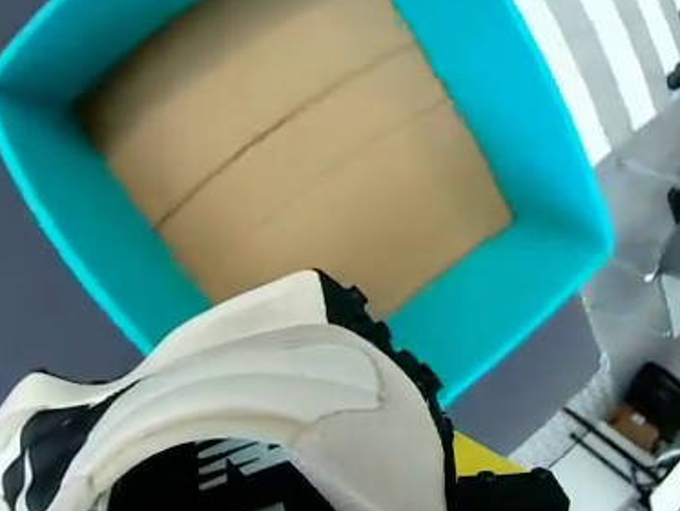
[request] what depth is the surface at x=633, y=239 at
[reply] 1.40 m.
[request] what depth is the surface at x=445, y=114 at
[reply] 0.33 m.
[request] what depth is the white shoe seen at x=257, y=427 at
[reply] 0.08 m.
[request] what depth is the surface at x=383, y=254 at
[reply] 0.36 m.
[request] what depth is the surface at x=376, y=198 at
[reply] 0.34 m.
